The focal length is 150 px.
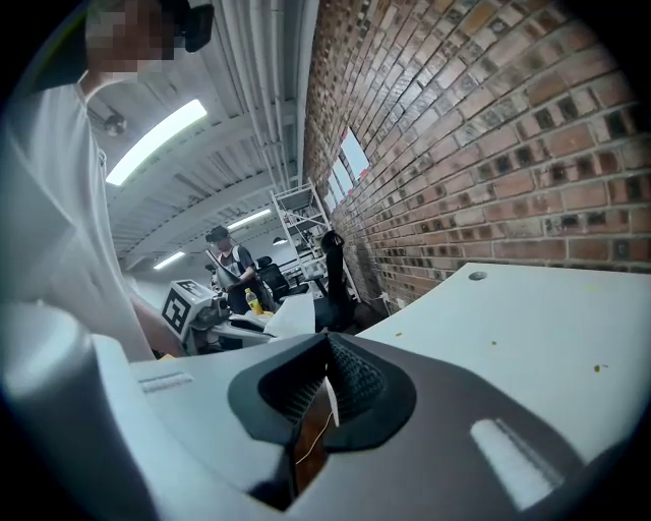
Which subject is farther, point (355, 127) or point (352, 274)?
point (352, 274)

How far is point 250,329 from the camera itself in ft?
0.791

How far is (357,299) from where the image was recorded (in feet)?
7.731

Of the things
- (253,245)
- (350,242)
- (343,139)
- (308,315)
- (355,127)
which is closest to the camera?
(308,315)

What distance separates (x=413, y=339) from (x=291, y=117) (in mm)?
2433

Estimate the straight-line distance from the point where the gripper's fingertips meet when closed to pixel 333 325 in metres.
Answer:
1.278

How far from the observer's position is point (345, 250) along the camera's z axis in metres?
2.074

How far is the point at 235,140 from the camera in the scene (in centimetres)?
152.1

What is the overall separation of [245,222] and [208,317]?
437.9 centimetres

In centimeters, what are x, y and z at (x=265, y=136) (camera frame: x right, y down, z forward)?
(-82.3, -164.3, 166.2)

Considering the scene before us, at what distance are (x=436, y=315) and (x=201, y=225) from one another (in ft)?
16.158

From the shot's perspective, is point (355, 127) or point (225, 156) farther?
point (225, 156)

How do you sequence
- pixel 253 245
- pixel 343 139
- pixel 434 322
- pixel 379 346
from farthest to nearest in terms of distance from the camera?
pixel 253 245 → pixel 343 139 → pixel 434 322 → pixel 379 346

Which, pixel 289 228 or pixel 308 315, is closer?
pixel 308 315

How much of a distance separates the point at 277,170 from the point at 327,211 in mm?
1541

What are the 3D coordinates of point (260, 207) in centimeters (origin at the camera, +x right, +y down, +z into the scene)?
(-186.2, -144.8, 399.5)

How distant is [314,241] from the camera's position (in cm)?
219.9

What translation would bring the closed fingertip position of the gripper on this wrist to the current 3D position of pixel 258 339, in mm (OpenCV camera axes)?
(-89, 61, 84)

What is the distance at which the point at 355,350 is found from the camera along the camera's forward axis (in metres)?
0.070

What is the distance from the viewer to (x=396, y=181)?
26.80 inches

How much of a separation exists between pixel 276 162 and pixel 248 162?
0.645 meters

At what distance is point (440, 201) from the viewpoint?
0.493 meters

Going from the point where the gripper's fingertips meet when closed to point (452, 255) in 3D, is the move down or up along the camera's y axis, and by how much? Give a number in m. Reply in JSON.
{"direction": "up", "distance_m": 0.063}

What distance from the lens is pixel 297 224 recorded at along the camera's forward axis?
2.151 metres

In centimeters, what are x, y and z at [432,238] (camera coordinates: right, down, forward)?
(47.9, -8.9, 60.8)

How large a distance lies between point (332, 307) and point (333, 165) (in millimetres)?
1278

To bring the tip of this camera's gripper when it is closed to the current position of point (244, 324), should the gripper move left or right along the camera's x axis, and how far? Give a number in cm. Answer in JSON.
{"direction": "left", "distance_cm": 13.8}
